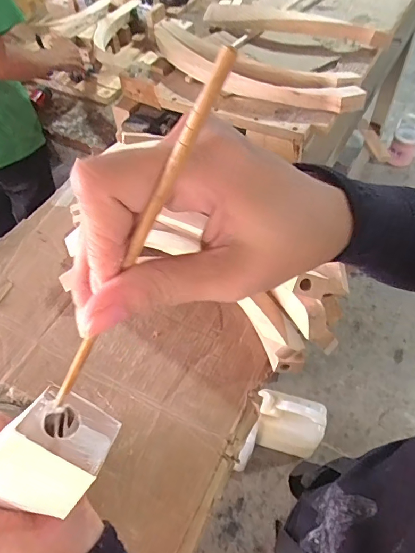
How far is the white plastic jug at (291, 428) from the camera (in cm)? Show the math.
Opposite edges: (259, 416), (324, 435)
Physical span ≈ 20.7 cm
Span in the image = √((324 − 259)² + (435 − 416)²) = 68 px
Focal length ≈ 410 px
Distance from the camera = focal length × physical span ÷ span in the image = 410 × 20.7 ÷ 68 = 124.8 cm
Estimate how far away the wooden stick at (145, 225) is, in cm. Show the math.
Opposite edges: (232, 45), (56, 405)
Physical span ≈ 15.2 cm
Span in the image = √((232 − 56)² + (405 − 45)²) = 401 px
Distance from the camera = focal length × physical span ÷ span in the image = 410 × 15.2 ÷ 401 = 15.5 cm
